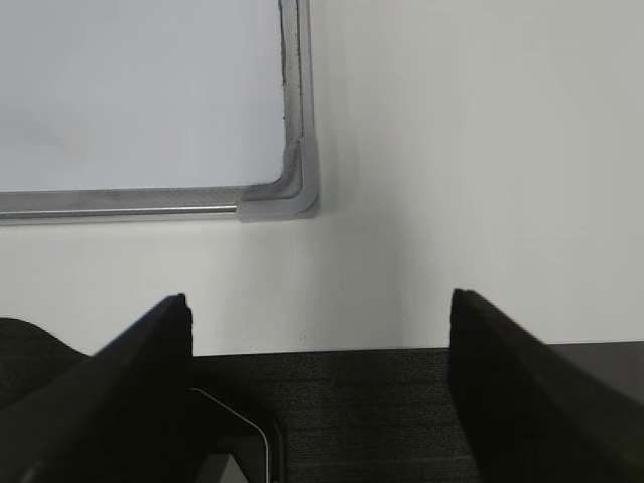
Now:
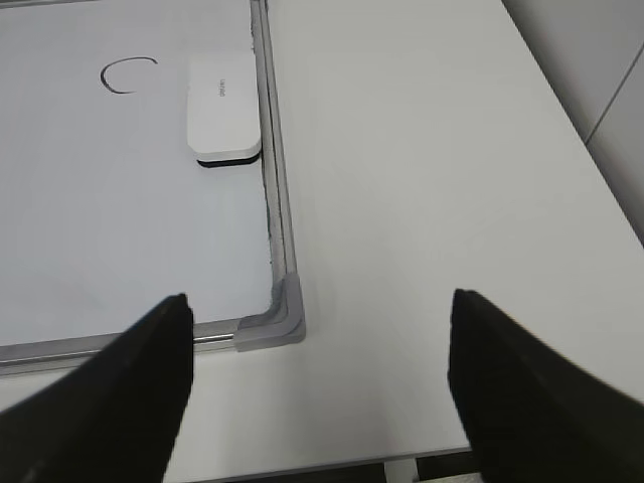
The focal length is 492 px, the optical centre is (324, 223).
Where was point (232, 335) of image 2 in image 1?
[236, 207]
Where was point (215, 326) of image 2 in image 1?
[216, 193]
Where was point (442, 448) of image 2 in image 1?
hidden
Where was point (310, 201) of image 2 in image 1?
[337, 35]
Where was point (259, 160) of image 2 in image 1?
out of view
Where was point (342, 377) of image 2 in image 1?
[357, 262]
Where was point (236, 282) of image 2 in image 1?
[241, 138]
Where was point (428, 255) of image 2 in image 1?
[476, 123]
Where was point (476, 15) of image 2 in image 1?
out of view
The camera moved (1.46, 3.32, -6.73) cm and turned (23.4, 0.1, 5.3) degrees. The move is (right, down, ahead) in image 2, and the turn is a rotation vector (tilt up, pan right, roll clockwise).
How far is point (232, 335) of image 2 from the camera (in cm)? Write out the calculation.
Same point in image 1: (236, 207)
Lens distortion: small
With the camera's turn undone = (236, 207) rotated by (-23.4, -0.1, -5.3) degrees = (237, 426)
Disparity in y = 426 - 335 = 91 px
Pixels from centre = 426 - 223 = 203 px
Depth = (focal length · move down - pixels from centre · move ahead) / disparity = (492 · 3.32 - 203 · (-6.73)) / 91 = (1633.44 - (-1366.19)) / 91 = 2999.63 / 91 = 33.0 cm
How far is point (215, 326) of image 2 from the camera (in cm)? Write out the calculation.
Same point in image 1: (216, 193)
Lens distortion: small
With the camera's turn undone = (216, 193) rotated by (-23.4, -0.1, -5.3) degrees = (215, 412)
Disparity in y = 412 - 326 = 86 px
Pixels from centre = 412 - 223 = 189 px
Depth = (focal length · move down - pixels from centre · move ahead) / disparity = (492 · 3.32 - 189 · (-6.73)) / 86 = (1633.44 - (-1271.97)) / 86 = 2905.41 / 86 = 33.8 cm
